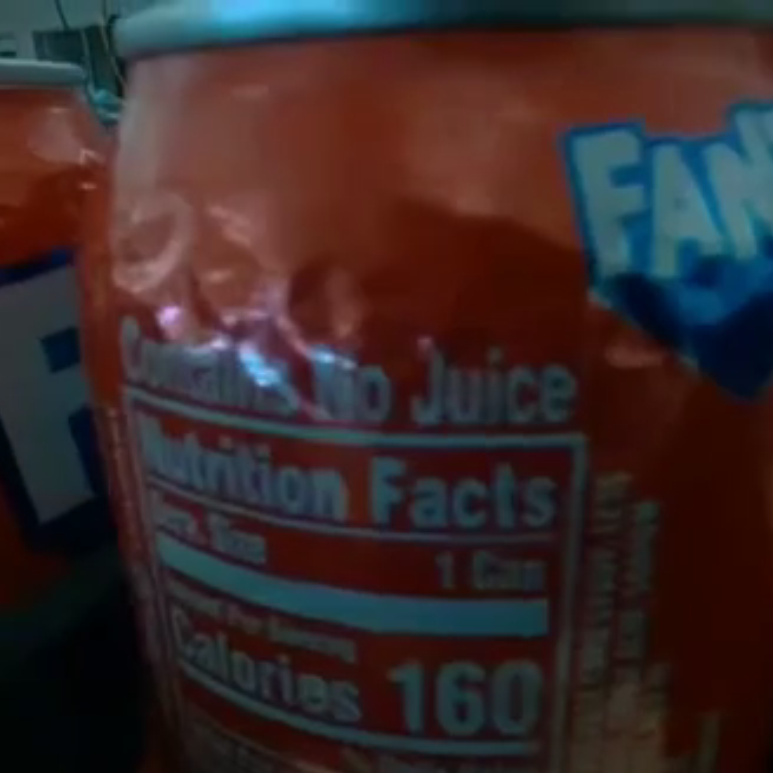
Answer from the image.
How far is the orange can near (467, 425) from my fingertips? 0.057 meters
